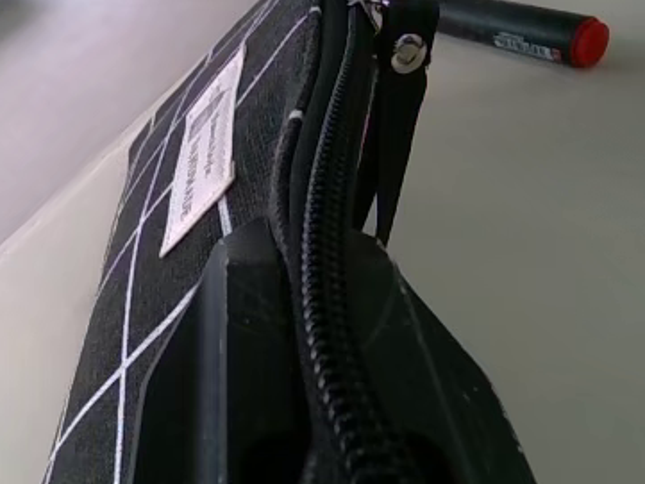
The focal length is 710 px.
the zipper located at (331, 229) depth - 8.2 cm
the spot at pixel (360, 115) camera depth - 10.6 cm
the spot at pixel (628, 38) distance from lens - 27.3 cm
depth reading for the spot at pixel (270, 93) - 13.0 cm
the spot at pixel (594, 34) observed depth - 25.2 cm
